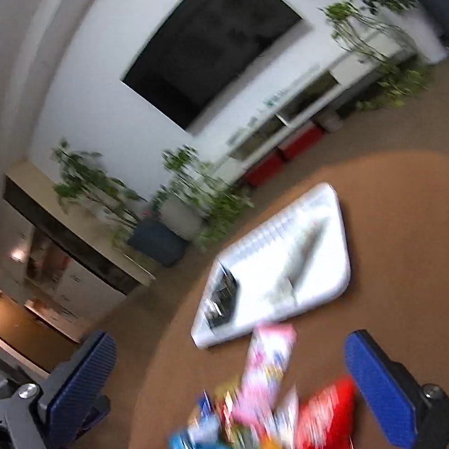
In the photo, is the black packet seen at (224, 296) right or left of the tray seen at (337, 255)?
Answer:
left
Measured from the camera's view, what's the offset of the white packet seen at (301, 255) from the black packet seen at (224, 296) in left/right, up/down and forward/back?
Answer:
10.6 cm right, 6.7 cm up, 8.1 cm back
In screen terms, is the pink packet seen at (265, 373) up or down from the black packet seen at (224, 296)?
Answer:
down
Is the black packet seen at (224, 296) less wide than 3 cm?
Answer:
no
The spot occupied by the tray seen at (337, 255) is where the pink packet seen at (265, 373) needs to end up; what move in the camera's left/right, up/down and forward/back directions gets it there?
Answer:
8.2 cm right, 13.0 cm up, 1.1 cm forward
